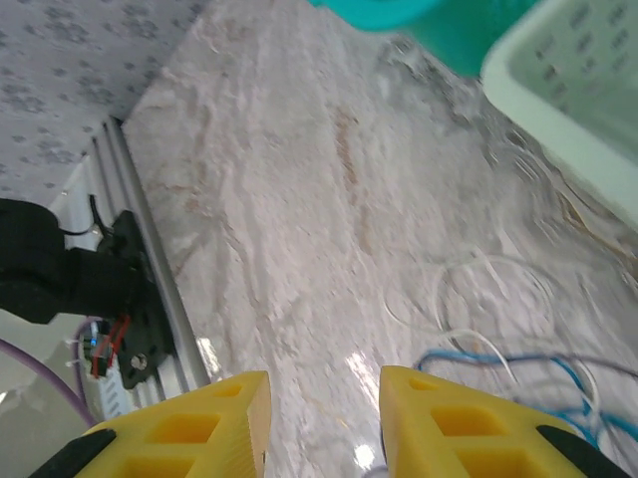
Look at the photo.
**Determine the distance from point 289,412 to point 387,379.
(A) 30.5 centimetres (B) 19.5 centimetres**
B

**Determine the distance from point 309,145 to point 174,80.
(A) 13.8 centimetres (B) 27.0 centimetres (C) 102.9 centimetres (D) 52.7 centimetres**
B

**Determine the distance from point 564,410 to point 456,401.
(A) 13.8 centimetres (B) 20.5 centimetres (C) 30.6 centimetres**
A

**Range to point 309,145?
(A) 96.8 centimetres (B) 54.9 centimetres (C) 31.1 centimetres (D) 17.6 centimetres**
C

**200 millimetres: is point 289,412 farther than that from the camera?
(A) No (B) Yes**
B

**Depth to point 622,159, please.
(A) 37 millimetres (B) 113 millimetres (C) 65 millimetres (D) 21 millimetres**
B

